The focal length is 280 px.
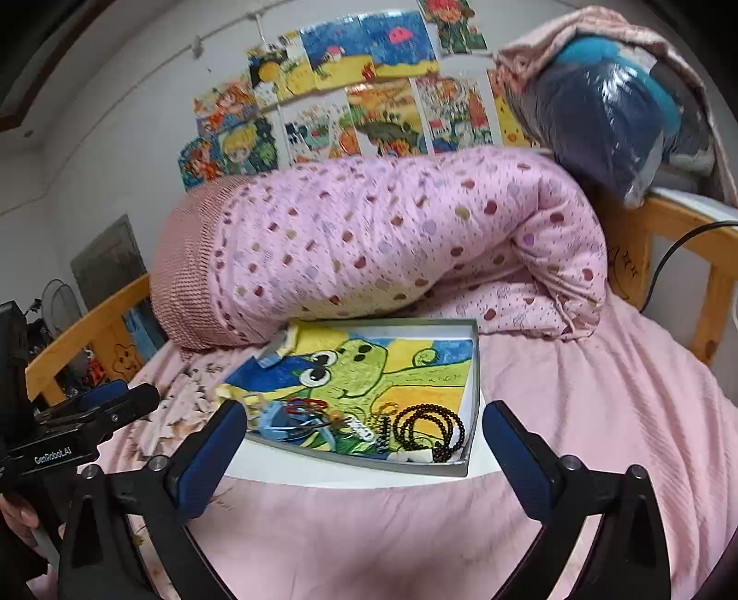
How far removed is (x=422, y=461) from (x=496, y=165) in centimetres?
37.7

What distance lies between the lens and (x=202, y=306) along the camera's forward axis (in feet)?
1.619

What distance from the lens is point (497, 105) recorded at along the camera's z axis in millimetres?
803

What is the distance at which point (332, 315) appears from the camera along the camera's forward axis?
1.578 feet

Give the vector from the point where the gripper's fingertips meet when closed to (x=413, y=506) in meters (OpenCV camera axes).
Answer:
(0.046, 0.141, 0.098)

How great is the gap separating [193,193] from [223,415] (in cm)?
76.8

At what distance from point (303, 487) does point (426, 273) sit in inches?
12.34

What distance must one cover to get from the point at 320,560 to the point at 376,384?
0.248 metres

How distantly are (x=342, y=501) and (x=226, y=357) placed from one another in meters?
0.428

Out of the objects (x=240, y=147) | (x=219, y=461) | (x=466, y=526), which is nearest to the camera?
(x=219, y=461)

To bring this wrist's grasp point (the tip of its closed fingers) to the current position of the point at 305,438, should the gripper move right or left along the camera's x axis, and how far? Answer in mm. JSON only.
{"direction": "left", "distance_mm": 70}

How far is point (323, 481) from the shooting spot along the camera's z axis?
0.278m

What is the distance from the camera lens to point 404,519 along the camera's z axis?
8.56 inches

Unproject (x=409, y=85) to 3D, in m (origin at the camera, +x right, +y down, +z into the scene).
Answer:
(0.177, -0.912, 0.801)

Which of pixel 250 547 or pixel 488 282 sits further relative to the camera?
pixel 488 282

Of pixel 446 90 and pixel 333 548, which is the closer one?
pixel 333 548

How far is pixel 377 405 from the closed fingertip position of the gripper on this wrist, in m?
0.243

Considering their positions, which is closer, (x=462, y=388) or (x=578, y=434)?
(x=578, y=434)

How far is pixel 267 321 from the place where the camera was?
1.638 feet

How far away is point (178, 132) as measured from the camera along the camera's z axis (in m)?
0.876

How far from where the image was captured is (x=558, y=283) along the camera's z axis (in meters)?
0.336

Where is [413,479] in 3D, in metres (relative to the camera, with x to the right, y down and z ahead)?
(0.051, 0.162, 0.256)

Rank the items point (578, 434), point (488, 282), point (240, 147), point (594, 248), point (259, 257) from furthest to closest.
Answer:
point (240, 147) > point (259, 257) > point (488, 282) > point (594, 248) > point (578, 434)

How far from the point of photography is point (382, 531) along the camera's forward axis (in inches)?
8.30

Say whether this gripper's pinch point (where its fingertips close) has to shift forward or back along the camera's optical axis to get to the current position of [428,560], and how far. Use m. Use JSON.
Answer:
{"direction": "forward", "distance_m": 0.045}

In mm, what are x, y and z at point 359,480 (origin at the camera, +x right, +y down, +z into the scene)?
(-5, 170, 270)
